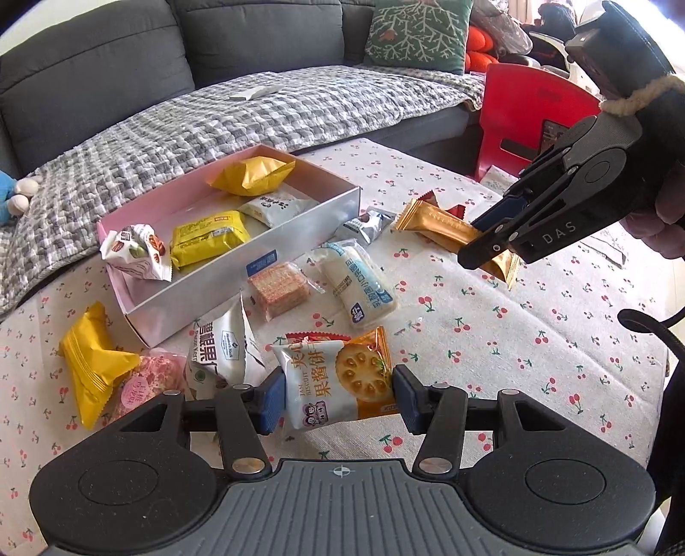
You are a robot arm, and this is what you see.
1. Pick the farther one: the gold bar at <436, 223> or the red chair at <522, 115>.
The red chair.
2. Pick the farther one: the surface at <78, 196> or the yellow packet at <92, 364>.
The surface at <78, 196>.
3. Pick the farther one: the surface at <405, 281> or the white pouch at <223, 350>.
The surface at <405, 281>.
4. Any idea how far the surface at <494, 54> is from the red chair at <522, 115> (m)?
My estimate is 0.800 m.
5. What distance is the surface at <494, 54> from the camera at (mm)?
It's 928 mm away.
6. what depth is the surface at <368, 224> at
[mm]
Close to 318 mm.
